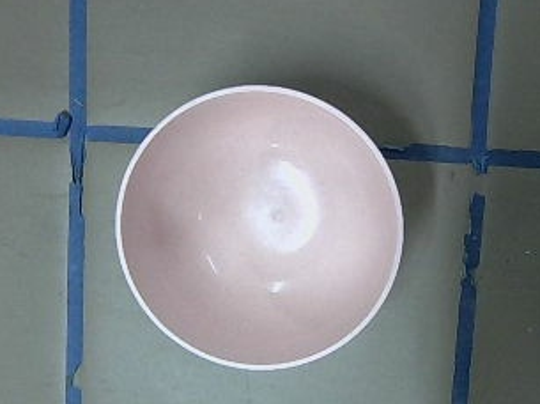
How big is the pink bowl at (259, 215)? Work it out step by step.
Actual size ≈ 14.8 cm
Edges: (117, 227), (402, 227)
Apparent size = 402 - 117 = 285 px
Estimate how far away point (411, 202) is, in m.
0.486
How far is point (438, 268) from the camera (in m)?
0.490
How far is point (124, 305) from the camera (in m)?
0.501
